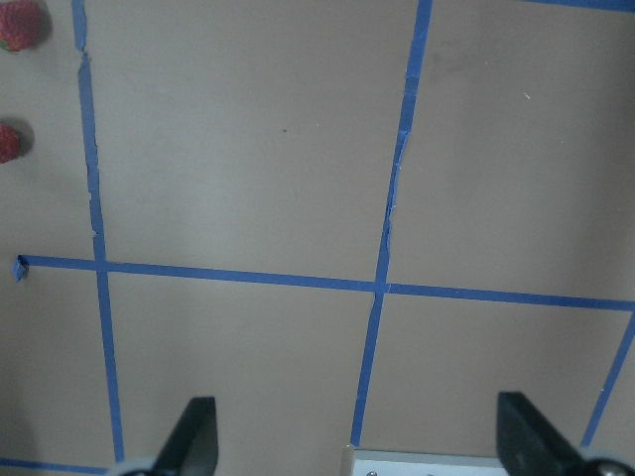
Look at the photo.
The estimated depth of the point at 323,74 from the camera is 34 cm.
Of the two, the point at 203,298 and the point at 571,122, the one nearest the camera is the point at 571,122.
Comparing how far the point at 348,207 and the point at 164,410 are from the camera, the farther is the point at 164,410.
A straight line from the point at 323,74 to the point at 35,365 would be 38 cm long.
